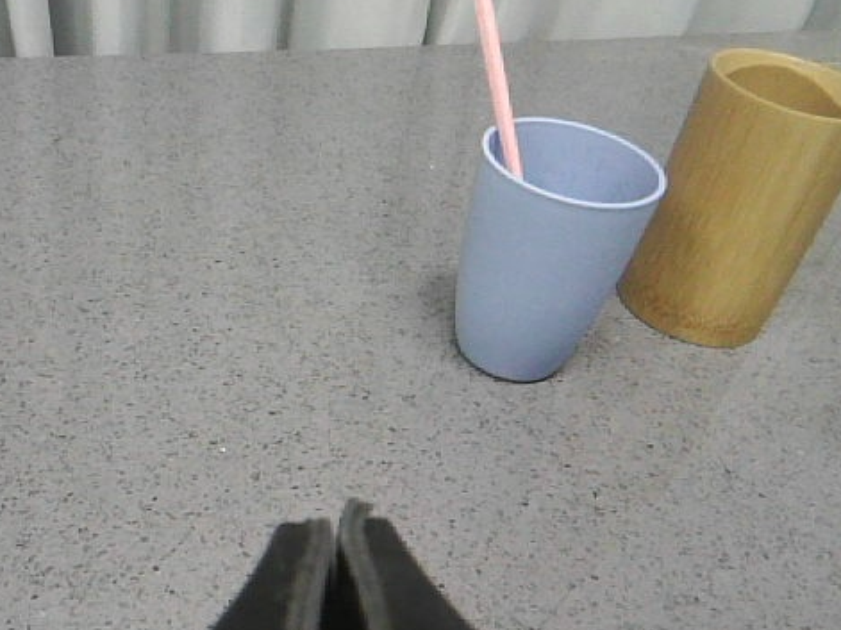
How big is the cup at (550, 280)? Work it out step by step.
True size ≈ 11.9 cm
Edges: (531, 380), (581, 124)
Size in the image = √((581 − 531)² + (380 − 124)²) = 261 px
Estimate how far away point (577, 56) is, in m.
0.78
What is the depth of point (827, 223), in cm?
59.3
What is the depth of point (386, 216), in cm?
52.4
